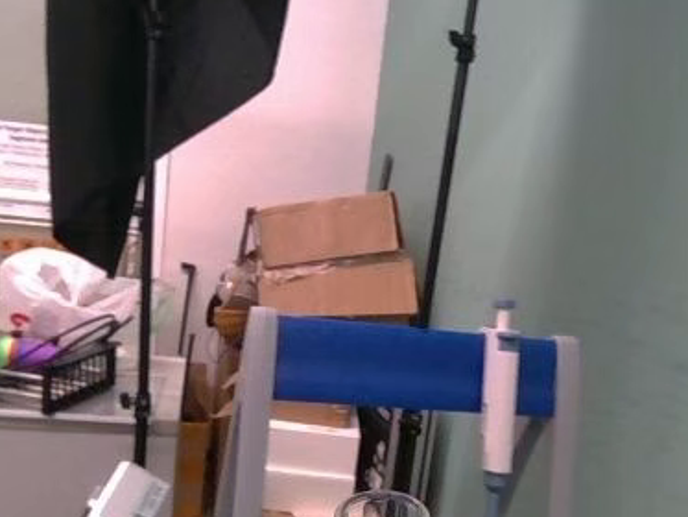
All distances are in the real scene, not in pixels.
Prompt: Let me check the distance from the spot at pixel (67,377) to the spot at pixel (8,473). A rough figure will do.
Response: 0.2 metres

Prompt: Tell me which of the spot at pixel (200,488) and the spot at pixel (524,185) is more distant from the lens.
Response: the spot at pixel (200,488)

Prompt: From the camera's point of view, which is nearer: the spot at pixel (288,508) or the spot at pixel (67,377)?
Response: the spot at pixel (67,377)

Prompt: What distance is the spot at pixel (648,48) from the camera at? A rough figure will do.
Response: 1.1 metres

Prompt: So how far away from us is the spot at pixel (8,473) in this picture? A rough figure will do.
Response: 1.2 metres

